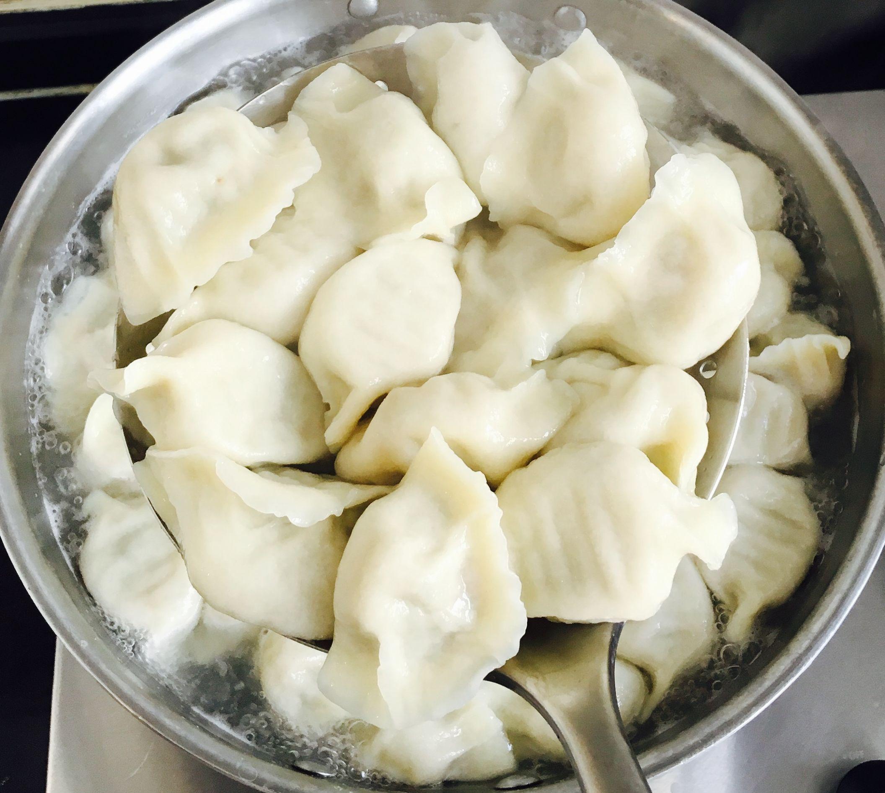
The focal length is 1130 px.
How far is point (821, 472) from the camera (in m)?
0.362
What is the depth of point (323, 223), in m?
0.317
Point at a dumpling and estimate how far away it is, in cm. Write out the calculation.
Position in the image: (423, 597)
Edge pixels: (389, 725), (457, 457)
Span in pixels = √((457 - 389)² + (725 - 457)²) = 276 px
Real span ≈ 6.8 cm
Depth = focal length · real span / span in pixels = 1130 · 6.8 / 276 = 27.8 cm
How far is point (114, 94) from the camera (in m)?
0.359
